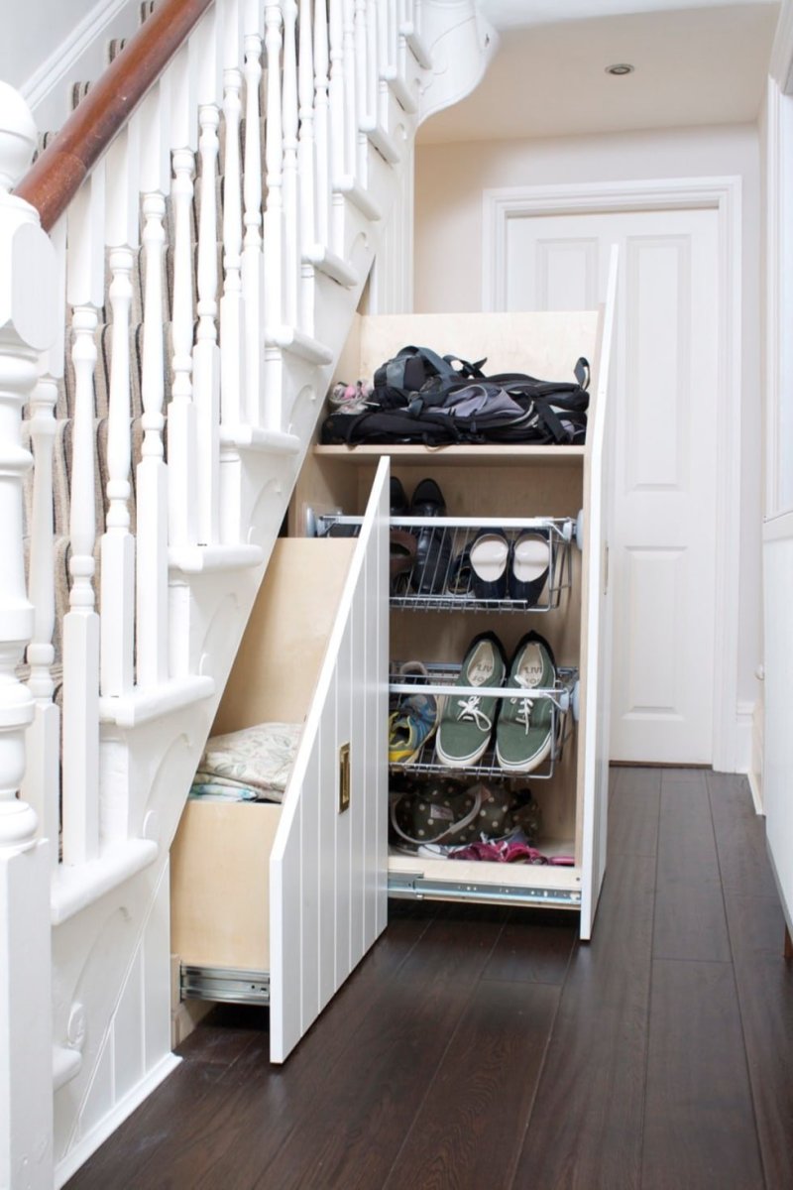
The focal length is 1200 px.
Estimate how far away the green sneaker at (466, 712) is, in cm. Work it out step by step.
Opposite edges: (488, 633), (455, 769)
Real size across the view ≈ 30.2 cm
Size in pixels = √((488 − 455)² + (769 − 633)²) = 140 px
Distance from the camera = focal length × real size ÷ size in pixels = 1200 × 30.2 ÷ 140 = 258.9 cm
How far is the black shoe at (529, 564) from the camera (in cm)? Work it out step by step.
Opposite edges: (534, 531), (525, 606)
Real size across the view ≈ 16.1 cm
Size in pixels = √((534 − 525)² + (606 − 531)²) = 76 px
Distance from the camera = focal length × real size ÷ size in pixels = 1200 × 16.1 ÷ 76 = 254.2 cm
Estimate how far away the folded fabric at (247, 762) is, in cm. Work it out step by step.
Opposite edges: (193, 797), (303, 726)
Real size across the view ≈ 21.8 cm
Size in pixels = √((303 − 193)² + (797 − 726)²) = 131 px
Distance from the camera = focal length × real size ÷ size in pixels = 1200 × 21.8 ÷ 131 = 199.7 cm
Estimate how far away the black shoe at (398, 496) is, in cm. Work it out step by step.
Opposite edges: (396, 477), (396, 516)
Real size across the view ≈ 9.4 cm
Size in pixels = 516 − 477 = 39 px
Distance from the camera = focal length × real size ÷ size in pixels = 1200 × 9.4 ÷ 39 = 289.2 cm
